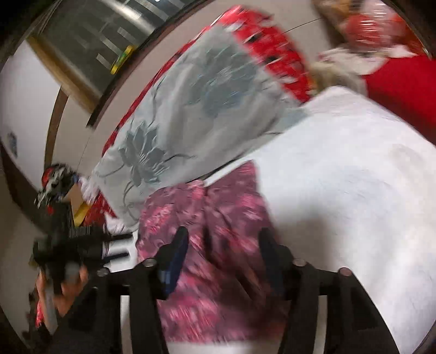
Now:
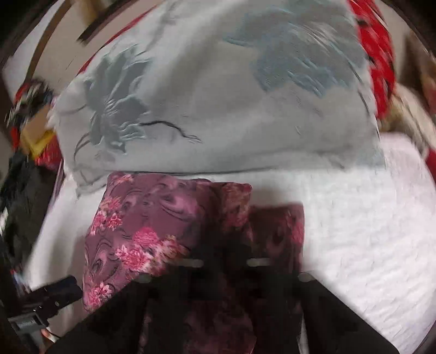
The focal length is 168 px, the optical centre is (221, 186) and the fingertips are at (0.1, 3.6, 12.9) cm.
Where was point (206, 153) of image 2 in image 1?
[202, 162]
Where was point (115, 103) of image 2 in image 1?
[145, 155]
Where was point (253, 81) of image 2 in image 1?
[207, 117]
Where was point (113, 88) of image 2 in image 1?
[142, 147]
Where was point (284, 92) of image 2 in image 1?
[222, 114]
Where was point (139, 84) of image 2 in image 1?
[157, 140]
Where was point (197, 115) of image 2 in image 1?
[190, 144]
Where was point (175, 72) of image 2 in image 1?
[172, 128]
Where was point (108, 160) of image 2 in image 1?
[149, 192]
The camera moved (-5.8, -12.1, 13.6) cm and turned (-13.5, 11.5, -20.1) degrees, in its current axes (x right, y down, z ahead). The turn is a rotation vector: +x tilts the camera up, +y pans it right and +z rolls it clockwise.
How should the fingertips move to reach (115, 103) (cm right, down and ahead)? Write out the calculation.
Same point in image 1: (145, 155)
Lens distortion: too large to triangulate
Estimated depth ≈ 20.1 cm
Right of the camera ≈ -16.6 cm
Down from the camera ≈ -13.1 cm
Offset = (right, down, depth) - fingertips = (-16.6, -13.1, 20.1) - (0.1, 3.6, 12.9) = (-16.7, -16.7, 7.2) cm
Between the fingers? no
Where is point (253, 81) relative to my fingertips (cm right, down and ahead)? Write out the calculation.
Same point in image 1: (207, 117)
Lens distortion: too large to triangulate
Estimated depth ≈ 15.3 cm
Right of the camera ≈ 3.5 cm
Down from the camera ≈ -11.4 cm
Offset = (right, down, depth) - fingertips = (3.5, -11.4, 15.3) - (0.1, 3.6, 12.9) = (3.4, -15.0, 2.4) cm
Between the fingers? no
